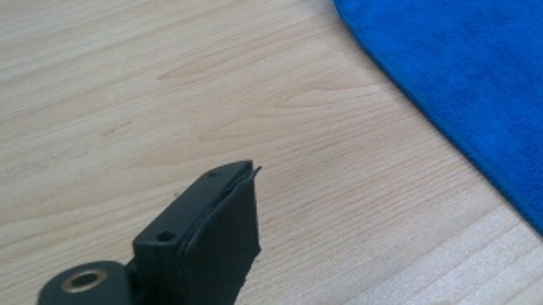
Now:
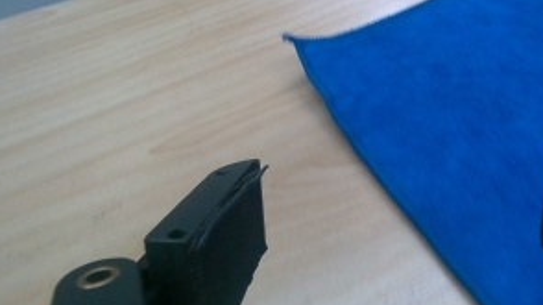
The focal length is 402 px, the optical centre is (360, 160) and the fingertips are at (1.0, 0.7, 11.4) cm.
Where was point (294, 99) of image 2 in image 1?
[302, 32]
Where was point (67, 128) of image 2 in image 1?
[79, 59]
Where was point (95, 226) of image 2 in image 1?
[102, 140]
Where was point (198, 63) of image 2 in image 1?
[207, 3]
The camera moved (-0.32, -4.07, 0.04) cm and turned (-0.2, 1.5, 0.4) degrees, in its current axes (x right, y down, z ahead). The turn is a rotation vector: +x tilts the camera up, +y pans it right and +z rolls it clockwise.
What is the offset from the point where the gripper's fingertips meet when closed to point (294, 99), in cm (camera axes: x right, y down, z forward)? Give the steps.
Same point in image 1: (302, 32)
Lens distortion: small
Corrected for the turn = (302, 32) rotated by (0.2, -1.5, -0.4) degrees = (290, 30)
Shift in y = 30 − 99 = -69 px
Pixels from centre = 30 − 160 = -130 px
Depth = (focal length × move down − pixels from centre × move ahead) / shift = (402 × (-4.07) − (-130) × 0.04) / (-69) = (-1636.14 − (-5.2)) / (-69) = -1630.94 / (-69) = 23.6 cm
Right of the camera = (x − centre x) × depth / focal length = (294 − 360) × 23.6 / 402 = -3.9 cm
Down from the camera = (y − centre y) × depth / focal length = (99 − 160) × 23.6 / 402 = -3.6 cm
From the fingertips = (right, down, depth) − fingertips = (-3.9, -3.6, 23.6) − (1.0, 0.7, 11.4) = (-4.9, -4.3, 12.2) cm
Between the fingers? no
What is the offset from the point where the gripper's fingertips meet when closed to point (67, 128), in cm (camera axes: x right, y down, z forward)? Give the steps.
Same point in image 1: (79, 59)
Lens distortion: small
Corrected for the turn = (79, 59) rotated by (0.2, -1.5, -0.4) degrees = (62, 58)
Shift in y = 58 − 128 = -70 px
Pixels from centre = 58 − 160 = -102 px
Depth = (focal length × move down − pixels from centre × move ahead) / shift = (402 × (-4.07) − (-102) × 0.04) / (-70) = (-1636.14 − (-4.08)) / (-70) = -1632.06 / (-70) = 23.3 cm
Right of the camera ≈ -17.2 cm
Down from the camera ≈ -1.9 cm
From the fingertips = (right, down, depth) − fingertips = (-17.2, -1.9, 23.3) − (1.0, 0.7, 11.4) = (-18.2, -2.6, 11.9) cm
Between the fingers? no
